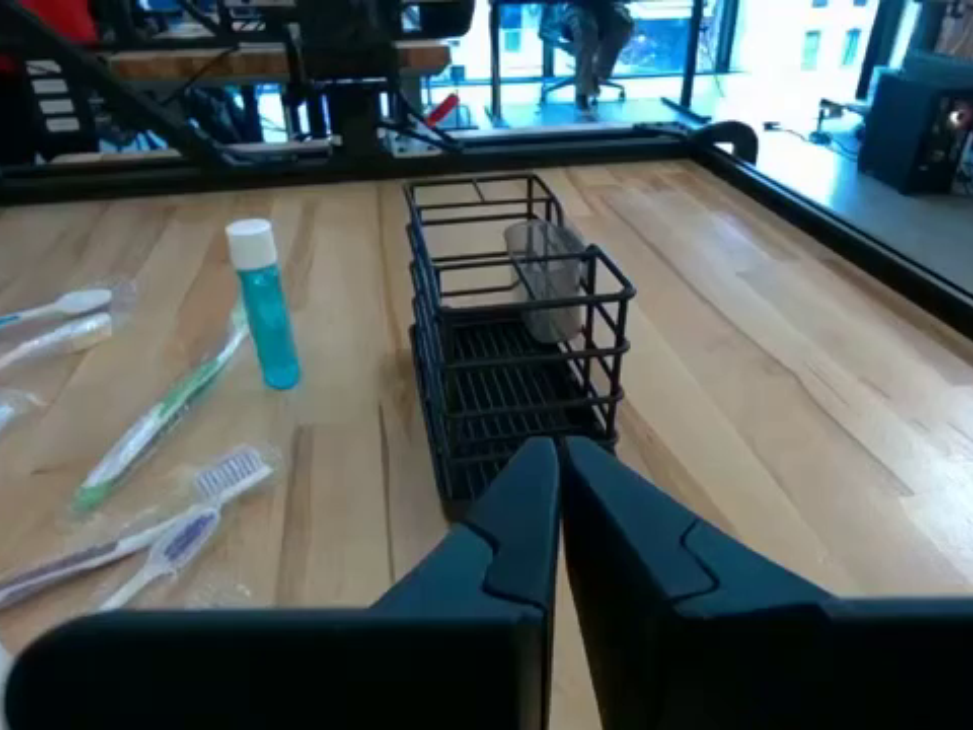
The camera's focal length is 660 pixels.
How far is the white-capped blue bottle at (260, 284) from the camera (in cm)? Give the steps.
True span ≈ 9.3 cm
Endpoints: (245, 219), (284, 389)
Span in the image = √((284 − 245)² + (389 − 219)²) = 174 px
Depth = focal length × true span ÷ span in the image = 660 × 9.3 ÷ 174 = 35.3 cm
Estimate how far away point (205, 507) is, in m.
0.28
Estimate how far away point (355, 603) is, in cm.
24.6
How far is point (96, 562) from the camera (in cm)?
25.9
